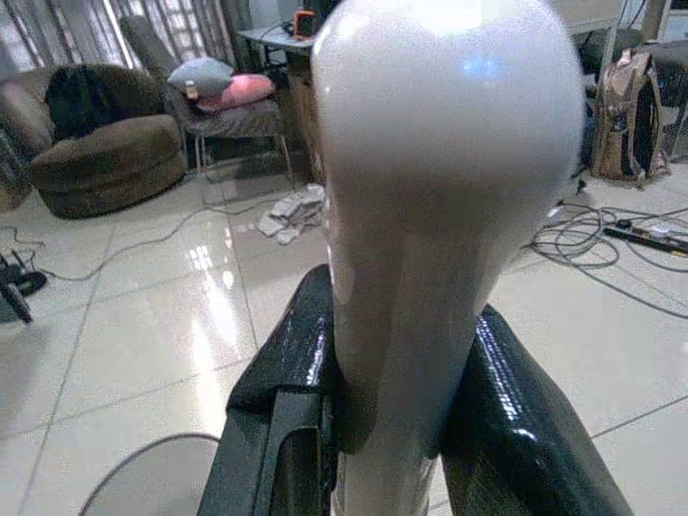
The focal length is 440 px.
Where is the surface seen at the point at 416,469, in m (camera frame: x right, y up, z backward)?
(0.013, -0.039, -0.082)

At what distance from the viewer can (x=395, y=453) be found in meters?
0.071

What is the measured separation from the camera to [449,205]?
0.204ft

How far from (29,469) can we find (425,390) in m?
1.255

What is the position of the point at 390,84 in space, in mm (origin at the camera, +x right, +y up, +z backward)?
(6, 25, -62)

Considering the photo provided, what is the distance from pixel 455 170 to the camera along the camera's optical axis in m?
0.062

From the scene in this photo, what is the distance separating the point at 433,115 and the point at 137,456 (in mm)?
801

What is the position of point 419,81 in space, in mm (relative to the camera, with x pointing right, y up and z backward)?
(10, 25, -60)

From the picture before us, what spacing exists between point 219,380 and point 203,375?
5.4 cm

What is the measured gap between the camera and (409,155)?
0.201 ft

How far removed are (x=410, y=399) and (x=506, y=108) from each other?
0.143ft

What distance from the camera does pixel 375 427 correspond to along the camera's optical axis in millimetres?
66

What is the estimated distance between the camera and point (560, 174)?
0.069 meters

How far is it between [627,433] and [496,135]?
1.033 meters

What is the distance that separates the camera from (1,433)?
1.073m

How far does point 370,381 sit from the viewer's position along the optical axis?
0.202 feet

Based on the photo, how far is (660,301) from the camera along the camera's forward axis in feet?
3.719

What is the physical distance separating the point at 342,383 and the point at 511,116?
1.79 inches
